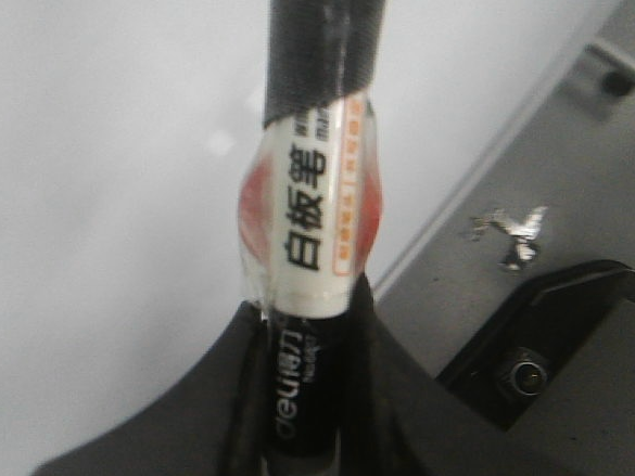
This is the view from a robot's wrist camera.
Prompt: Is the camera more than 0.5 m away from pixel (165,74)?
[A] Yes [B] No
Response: B

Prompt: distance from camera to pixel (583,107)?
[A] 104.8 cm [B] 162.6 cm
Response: A

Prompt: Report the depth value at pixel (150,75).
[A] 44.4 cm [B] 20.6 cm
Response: B

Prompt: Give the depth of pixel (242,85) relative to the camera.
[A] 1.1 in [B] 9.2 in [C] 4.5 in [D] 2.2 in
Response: B

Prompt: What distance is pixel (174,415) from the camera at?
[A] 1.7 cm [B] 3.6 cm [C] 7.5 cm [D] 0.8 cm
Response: C

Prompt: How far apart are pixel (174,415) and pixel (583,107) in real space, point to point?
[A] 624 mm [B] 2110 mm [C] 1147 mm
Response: C

